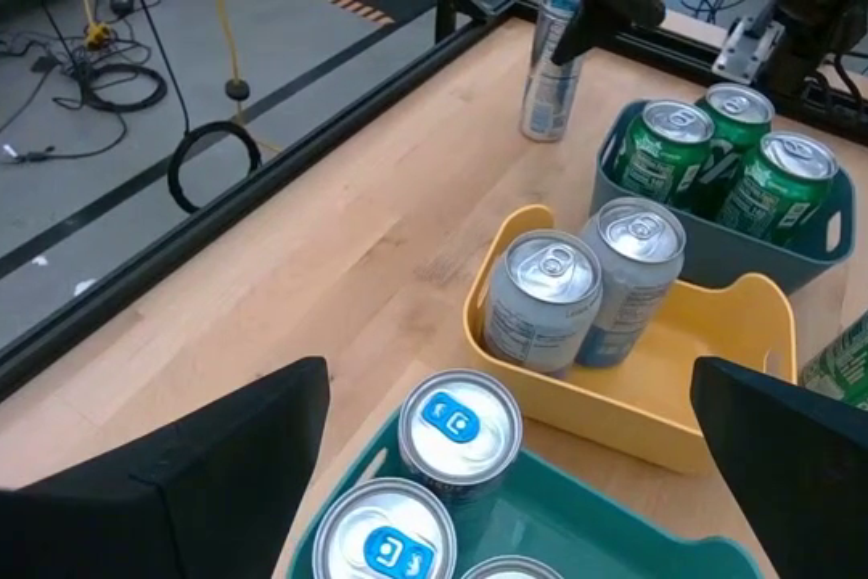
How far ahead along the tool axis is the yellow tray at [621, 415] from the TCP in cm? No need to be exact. 17 centimeters
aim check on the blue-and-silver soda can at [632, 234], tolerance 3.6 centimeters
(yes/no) no
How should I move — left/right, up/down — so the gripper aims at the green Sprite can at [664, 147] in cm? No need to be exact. right by 13 centimeters and up by 3 centimeters
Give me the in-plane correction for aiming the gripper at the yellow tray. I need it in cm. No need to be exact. right by 8 centimeters and down by 12 centimeters
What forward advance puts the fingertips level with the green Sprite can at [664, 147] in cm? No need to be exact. 30 centimeters
